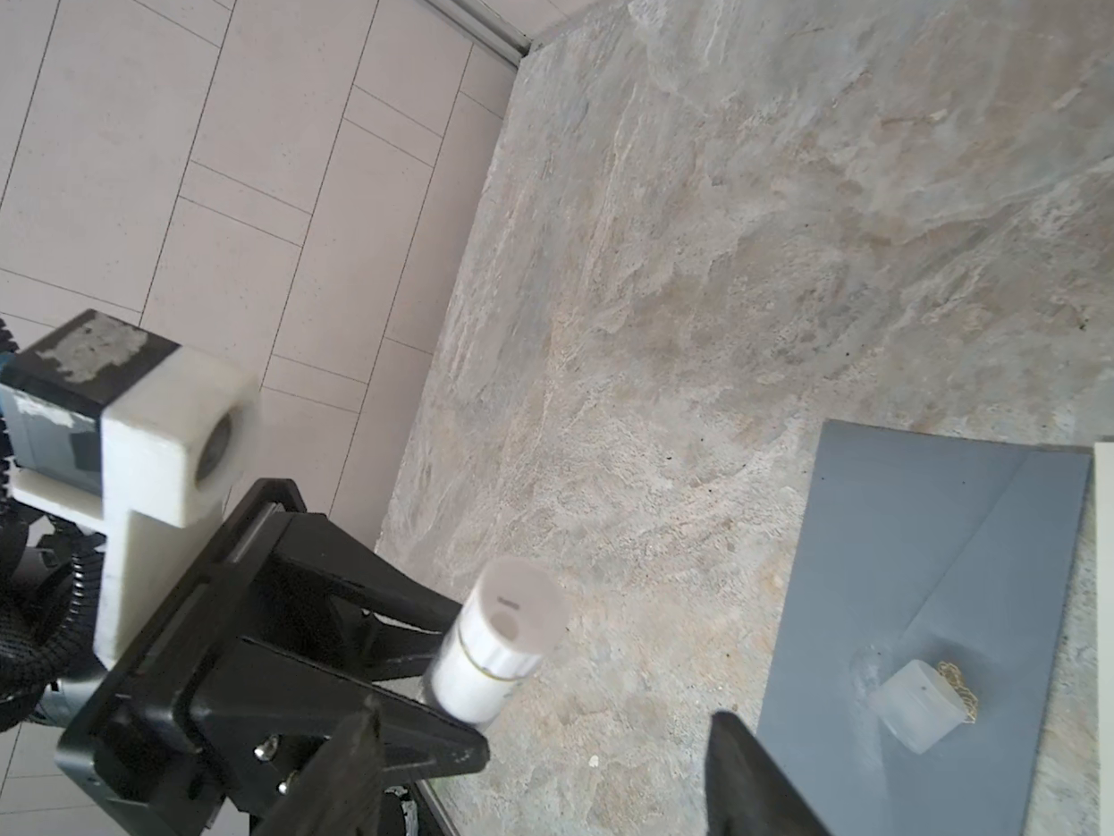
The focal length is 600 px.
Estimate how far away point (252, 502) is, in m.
0.21
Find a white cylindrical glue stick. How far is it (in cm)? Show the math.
Location: (513, 619)
Endpoints: (457, 718), (542, 568)
Span in pixels = sqrt((542 - 457)**2 + (718 - 568)**2) = 172 px
True span ~ 4.7 cm
Depth = focal length * true span / span in pixels = 600 * 4.7 / 172 = 16.4 cm
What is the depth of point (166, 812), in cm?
16.4
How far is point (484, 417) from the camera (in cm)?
61.2
